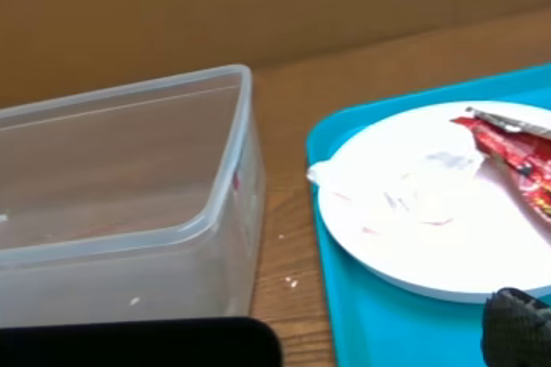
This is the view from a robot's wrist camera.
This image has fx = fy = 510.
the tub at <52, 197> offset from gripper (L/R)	17.4 cm left
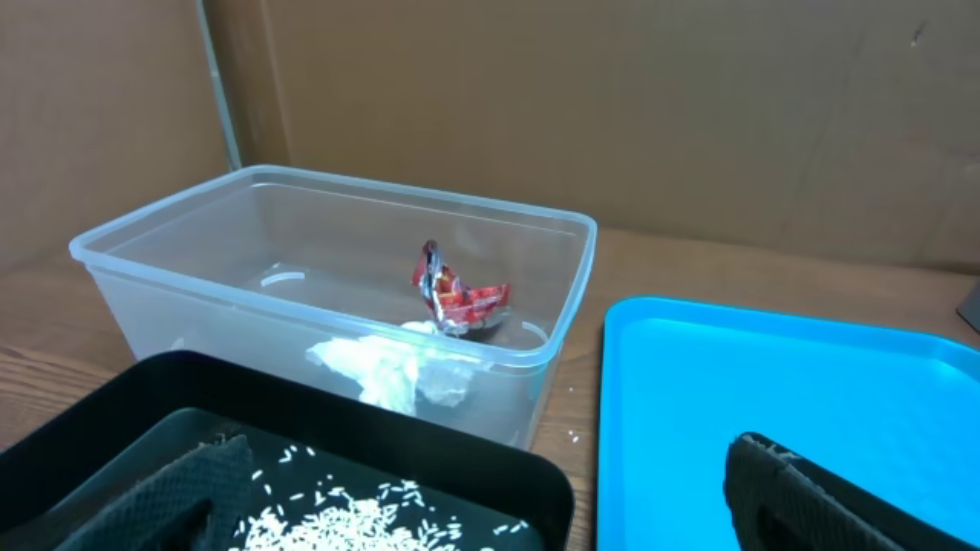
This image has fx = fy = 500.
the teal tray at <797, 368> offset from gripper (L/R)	23.9 cm right
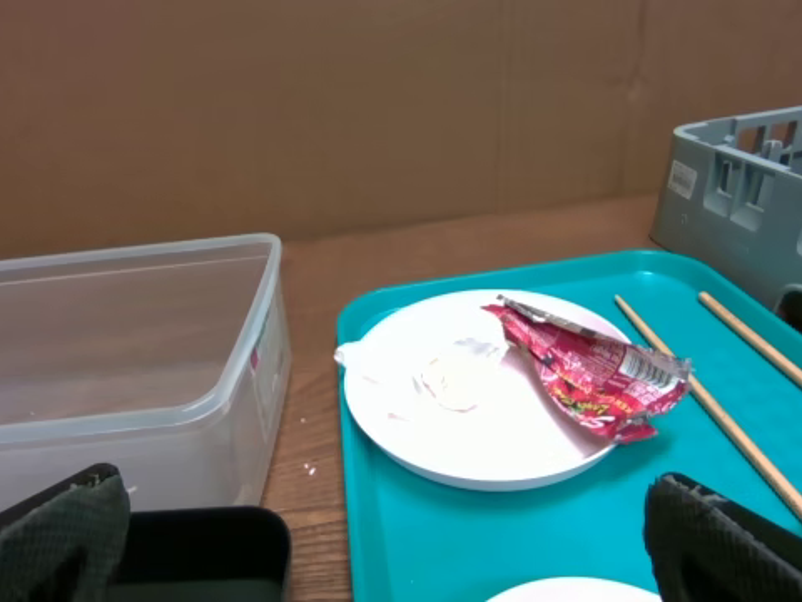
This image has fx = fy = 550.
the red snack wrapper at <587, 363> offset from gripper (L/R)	11.8 cm right
